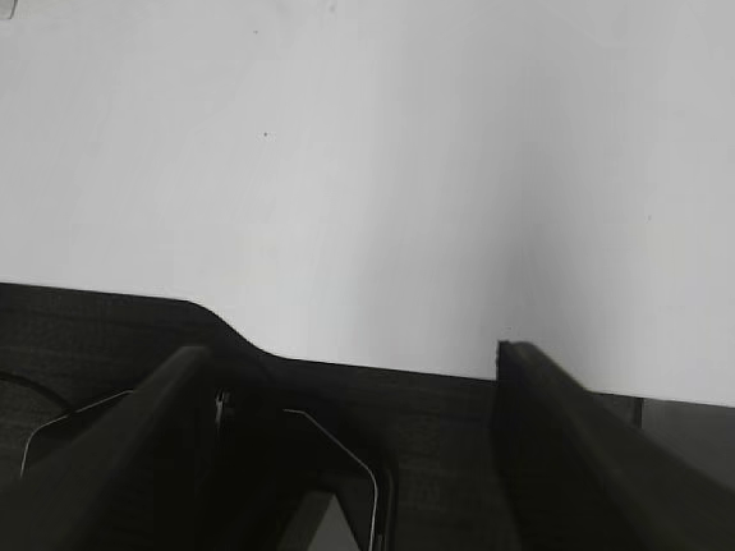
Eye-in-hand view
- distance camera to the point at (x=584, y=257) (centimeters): 31.7
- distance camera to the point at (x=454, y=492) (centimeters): 90.7
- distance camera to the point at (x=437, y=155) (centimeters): 32.8
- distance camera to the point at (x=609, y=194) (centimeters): 31.9
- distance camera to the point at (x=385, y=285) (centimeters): 32.3
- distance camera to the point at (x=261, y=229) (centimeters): 33.1
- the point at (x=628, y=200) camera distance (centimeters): 31.8
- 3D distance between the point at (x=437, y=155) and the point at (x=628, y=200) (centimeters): 9.8
